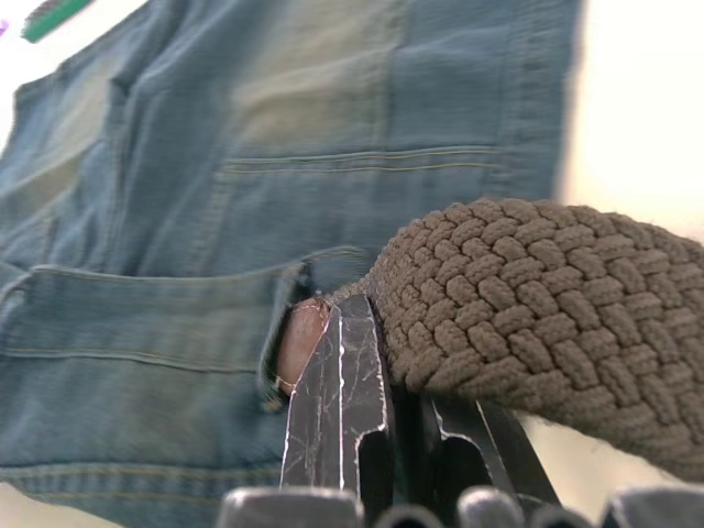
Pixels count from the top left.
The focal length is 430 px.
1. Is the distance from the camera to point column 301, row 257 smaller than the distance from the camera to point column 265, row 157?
yep
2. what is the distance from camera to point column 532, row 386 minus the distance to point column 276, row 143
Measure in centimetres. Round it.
about -16 cm
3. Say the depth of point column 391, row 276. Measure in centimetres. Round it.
about 8 cm
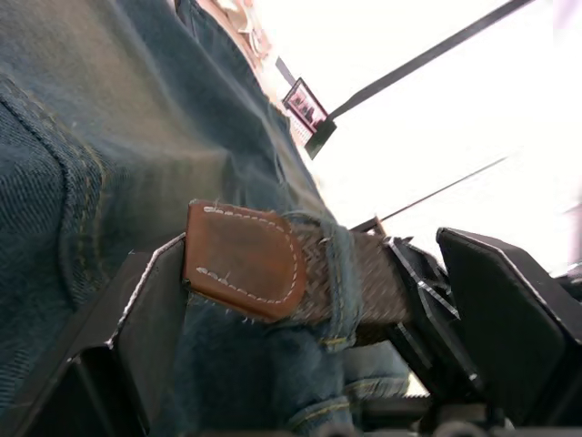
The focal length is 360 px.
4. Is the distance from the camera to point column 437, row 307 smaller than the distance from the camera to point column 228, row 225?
nope
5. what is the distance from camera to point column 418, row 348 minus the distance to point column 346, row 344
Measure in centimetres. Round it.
about 2 cm
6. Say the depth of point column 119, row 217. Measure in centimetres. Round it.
about 11 cm
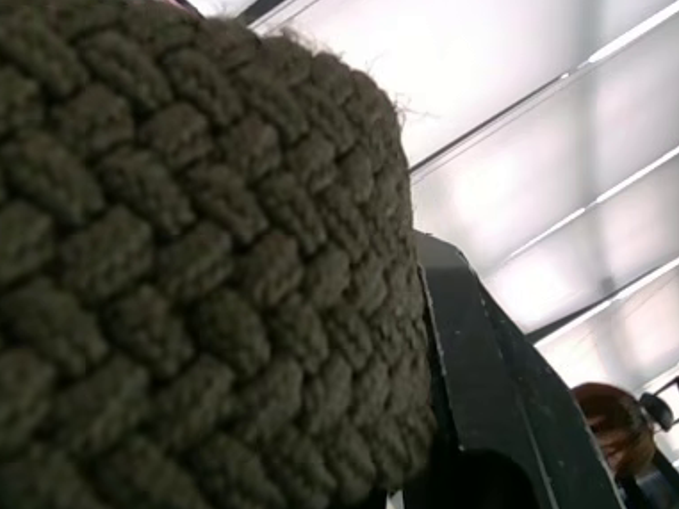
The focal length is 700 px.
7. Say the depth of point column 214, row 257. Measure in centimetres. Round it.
about 6 cm
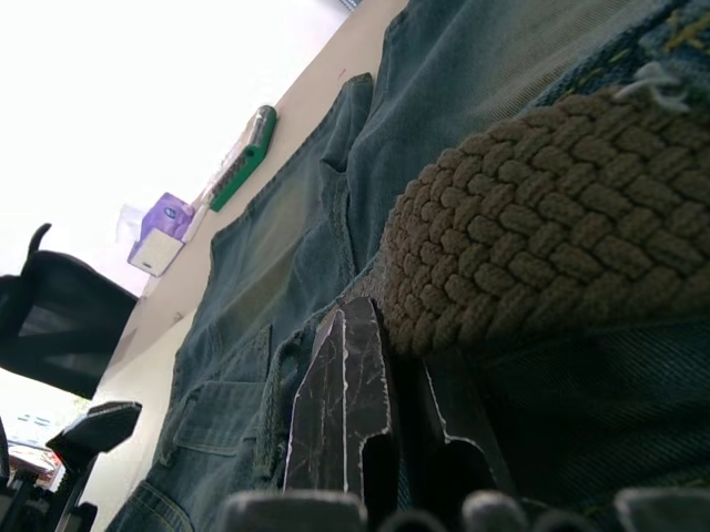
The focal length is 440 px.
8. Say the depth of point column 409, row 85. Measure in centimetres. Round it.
about 26 cm
